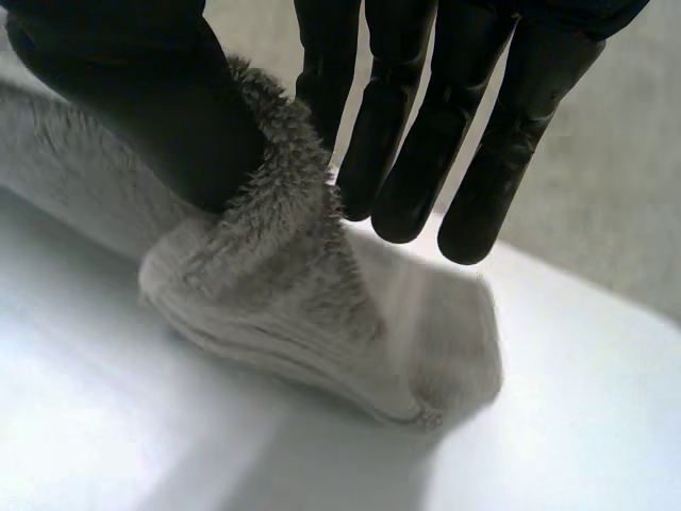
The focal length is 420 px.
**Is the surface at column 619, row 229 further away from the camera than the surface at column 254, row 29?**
No

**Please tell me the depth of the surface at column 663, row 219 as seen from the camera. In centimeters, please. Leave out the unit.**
55.0

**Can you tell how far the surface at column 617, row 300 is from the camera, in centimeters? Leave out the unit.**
52.0

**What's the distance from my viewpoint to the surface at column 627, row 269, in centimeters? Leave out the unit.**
58.3

